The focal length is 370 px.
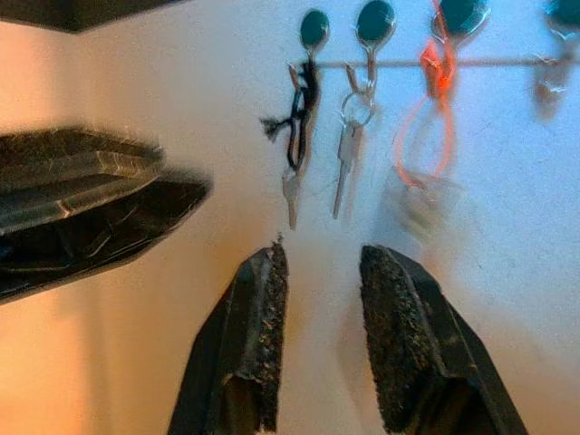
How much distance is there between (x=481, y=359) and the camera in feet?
0.234

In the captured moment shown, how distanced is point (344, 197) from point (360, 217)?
15 mm

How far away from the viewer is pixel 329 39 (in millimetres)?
197

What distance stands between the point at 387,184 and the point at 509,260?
61mm

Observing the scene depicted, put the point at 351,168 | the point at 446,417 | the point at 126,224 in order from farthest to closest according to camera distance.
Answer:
the point at 351,168 → the point at 126,224 → the point at 446,417

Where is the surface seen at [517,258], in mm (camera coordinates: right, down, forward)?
(86, 17, 138)

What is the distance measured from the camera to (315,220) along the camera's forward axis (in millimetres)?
207

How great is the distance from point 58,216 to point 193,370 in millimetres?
48

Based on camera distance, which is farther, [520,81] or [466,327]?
[520,81]

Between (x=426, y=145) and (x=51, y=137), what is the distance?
13.8cm

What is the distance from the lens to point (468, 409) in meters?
0.068

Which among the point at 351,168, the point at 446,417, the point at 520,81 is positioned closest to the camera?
the point at 446,417

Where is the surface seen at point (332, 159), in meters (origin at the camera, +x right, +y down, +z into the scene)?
(0.023, -0.029, 0.200)

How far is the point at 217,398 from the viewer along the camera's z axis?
0.213 feet

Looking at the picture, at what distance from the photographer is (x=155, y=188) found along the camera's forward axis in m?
0.106

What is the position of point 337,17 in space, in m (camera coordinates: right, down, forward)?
(0.025, -0.103, 0.193)

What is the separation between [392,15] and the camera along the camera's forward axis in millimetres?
169

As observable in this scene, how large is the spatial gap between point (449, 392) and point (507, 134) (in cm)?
10.9

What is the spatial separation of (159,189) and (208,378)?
58 millimetres

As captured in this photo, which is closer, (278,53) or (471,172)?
(471,172)

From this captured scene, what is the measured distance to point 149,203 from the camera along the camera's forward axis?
4.13 inches

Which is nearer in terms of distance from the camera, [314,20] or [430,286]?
[430,286]

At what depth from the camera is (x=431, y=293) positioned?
8.3cm
